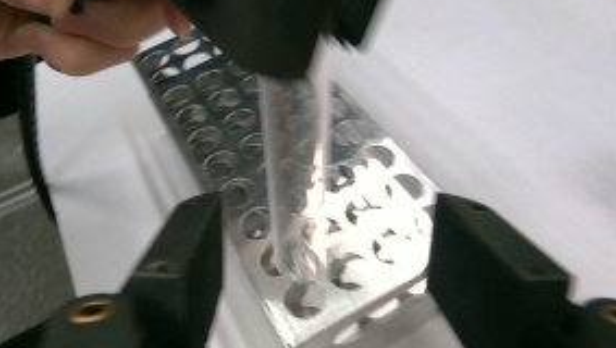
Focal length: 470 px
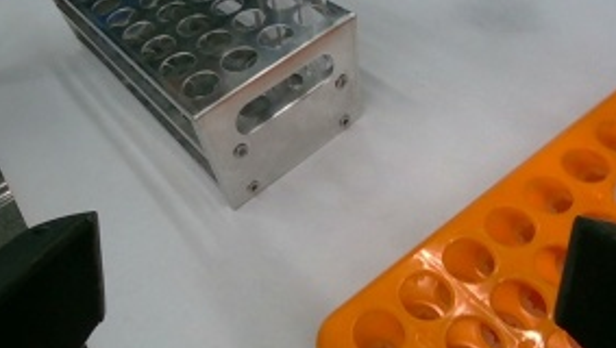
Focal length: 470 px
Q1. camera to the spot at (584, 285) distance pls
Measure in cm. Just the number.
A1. 8.5

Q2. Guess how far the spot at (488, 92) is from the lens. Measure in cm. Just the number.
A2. 30.1

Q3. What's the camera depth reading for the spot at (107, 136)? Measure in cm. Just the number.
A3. 32.7

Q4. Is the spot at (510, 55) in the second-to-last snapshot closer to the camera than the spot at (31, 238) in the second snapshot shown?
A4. no

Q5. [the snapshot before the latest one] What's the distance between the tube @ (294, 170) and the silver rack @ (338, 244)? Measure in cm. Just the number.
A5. 11.5

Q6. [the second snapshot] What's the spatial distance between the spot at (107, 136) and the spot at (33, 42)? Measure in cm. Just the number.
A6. 17.0

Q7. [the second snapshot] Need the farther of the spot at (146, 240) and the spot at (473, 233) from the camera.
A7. spot at (146, 240)

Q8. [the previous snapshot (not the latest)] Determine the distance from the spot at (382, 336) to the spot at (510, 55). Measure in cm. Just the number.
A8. 27.2

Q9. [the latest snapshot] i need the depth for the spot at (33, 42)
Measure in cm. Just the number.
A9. 41.9

